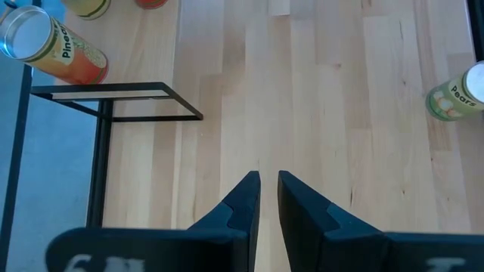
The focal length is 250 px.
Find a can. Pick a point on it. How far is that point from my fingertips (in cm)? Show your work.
Where the fingertips would meet: pixel (266, 181), depth ≈ 11.0 cm
Can: pixel (39, 42), depth ≈ 28.4 cm
Ahead = object depth − fingertip depth = 28.4 − 11.0 = 17.4 cm
Right of the fingertips ≈ -25.0 cm
Down from the fingertips ≈ -13.2 cm
Total distance = √(ahead² + right² + down²) = √(17.4² + (-25.0)² + (-13.2)²) = 33.2 cm
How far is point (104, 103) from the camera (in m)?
0.512
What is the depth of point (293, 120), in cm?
46.9
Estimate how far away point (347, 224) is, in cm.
6.1
